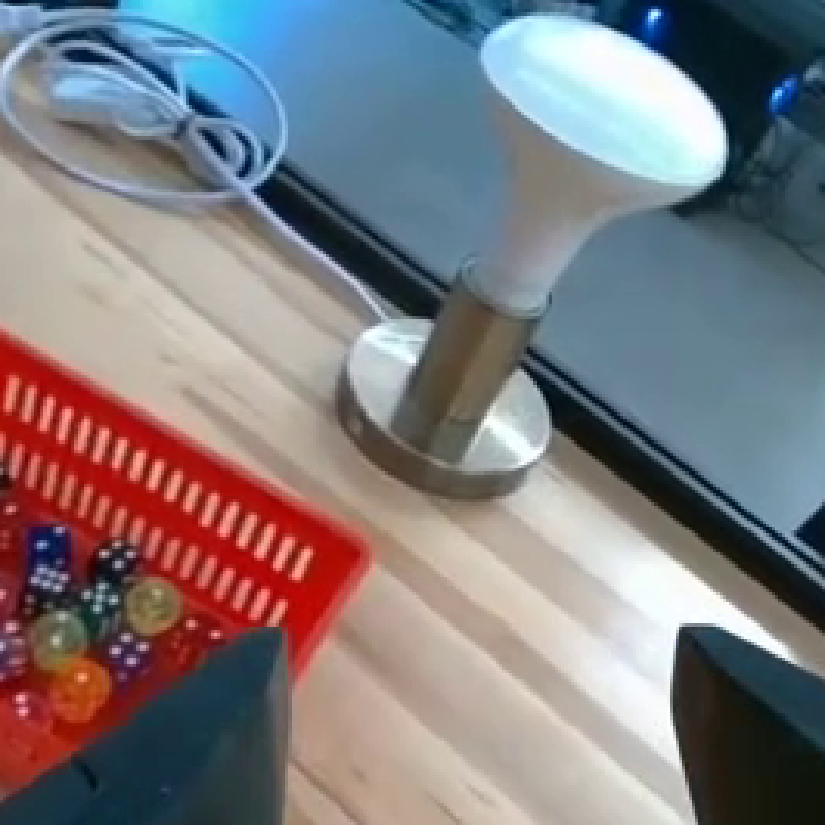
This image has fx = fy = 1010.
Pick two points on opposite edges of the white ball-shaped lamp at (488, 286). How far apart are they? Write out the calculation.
True size ≈ 19.1 cm
Opposite edges: (378, 460), (643, 44)
Size in pixels = sqrt((643 - 378)^2 + (460 - 44)^2) = 493 px
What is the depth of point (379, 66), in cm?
282.0
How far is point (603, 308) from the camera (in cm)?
225.1
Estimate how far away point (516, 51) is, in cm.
35.4
